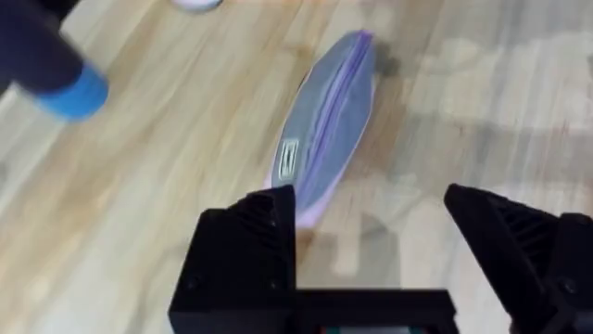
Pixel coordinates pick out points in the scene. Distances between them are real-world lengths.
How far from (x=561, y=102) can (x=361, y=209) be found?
31.6 cm

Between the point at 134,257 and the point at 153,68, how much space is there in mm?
231

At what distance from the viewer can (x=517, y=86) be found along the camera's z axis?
0.45 m

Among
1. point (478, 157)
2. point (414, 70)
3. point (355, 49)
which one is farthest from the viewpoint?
point (414, 70)

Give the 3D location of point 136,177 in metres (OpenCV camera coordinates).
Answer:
(-0.179, 0.008, 0.384)

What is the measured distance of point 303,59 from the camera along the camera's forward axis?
1.455 ft

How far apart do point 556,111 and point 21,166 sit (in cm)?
65.9

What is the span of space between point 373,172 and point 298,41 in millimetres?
202

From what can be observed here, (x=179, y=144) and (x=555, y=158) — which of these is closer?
(x=179, y=144)

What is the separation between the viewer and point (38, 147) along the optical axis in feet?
1.27

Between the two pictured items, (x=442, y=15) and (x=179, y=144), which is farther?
(x=442, y=15)

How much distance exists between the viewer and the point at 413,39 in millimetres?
465

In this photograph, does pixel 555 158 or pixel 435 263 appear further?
pixel 555 158

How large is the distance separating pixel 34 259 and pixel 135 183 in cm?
12.4

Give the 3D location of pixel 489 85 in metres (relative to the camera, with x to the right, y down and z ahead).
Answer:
(0.262, -0.113, 0.451)

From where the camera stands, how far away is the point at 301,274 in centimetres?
36.7

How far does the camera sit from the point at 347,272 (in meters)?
0.37

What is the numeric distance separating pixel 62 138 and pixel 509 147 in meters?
0.54

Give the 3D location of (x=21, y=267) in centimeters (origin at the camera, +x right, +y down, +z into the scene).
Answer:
(-28.2, 10.1, 35.0)

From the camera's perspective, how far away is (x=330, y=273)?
37.0 cm

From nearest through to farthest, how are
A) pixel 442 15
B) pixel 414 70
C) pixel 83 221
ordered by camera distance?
pixel 83 221
pixel 414 70
pixel 442 15

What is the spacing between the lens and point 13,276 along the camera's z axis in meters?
0.35

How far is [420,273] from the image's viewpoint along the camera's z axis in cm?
37.6
